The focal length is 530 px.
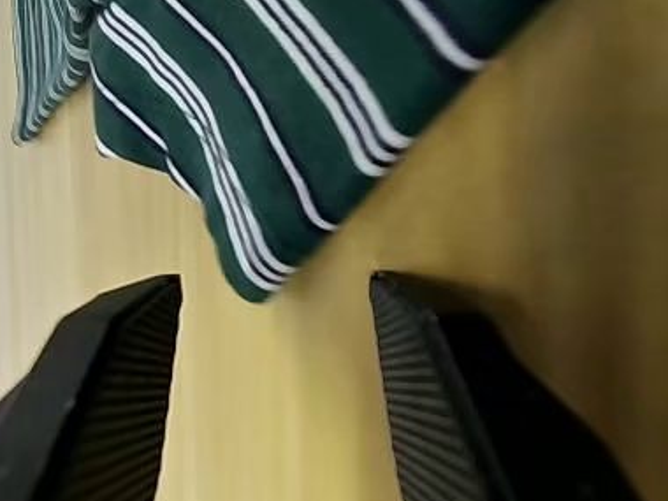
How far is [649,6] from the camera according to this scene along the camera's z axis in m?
0.071

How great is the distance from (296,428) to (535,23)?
3.88 inches

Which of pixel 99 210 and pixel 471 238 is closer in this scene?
pixel 471 238

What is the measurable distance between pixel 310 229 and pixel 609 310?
52 millimetres

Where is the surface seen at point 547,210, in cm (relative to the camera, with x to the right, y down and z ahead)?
(3.1, -0.6, 8.2)

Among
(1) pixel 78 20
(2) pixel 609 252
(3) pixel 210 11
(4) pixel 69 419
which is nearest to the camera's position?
(4) pixel 69 419

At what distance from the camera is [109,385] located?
0.064 m

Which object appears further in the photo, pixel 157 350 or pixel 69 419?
pixel 157 350

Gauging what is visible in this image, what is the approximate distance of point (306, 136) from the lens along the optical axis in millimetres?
101

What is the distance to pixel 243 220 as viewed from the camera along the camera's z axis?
117mm

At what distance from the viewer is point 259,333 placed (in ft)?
0.452

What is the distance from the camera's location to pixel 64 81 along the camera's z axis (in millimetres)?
238

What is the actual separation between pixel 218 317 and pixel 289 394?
35 millimetres

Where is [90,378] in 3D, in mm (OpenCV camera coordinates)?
(-29, 15, 61)

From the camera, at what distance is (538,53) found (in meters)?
0.080

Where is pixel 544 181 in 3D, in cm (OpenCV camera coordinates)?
(3.0, -1.0, 8.2)

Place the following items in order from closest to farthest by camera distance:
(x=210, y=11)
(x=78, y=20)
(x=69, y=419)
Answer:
(x=69, y=419) < (x=210, y=11) < (x=78, y=20)

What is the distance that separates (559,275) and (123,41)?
0.124 meters

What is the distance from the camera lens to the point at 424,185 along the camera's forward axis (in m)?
0.095

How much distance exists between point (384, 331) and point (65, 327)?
50mm

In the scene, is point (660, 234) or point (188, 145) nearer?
point (660, 234)

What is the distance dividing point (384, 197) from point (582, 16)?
0.135 feet

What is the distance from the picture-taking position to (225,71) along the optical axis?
11.3cm
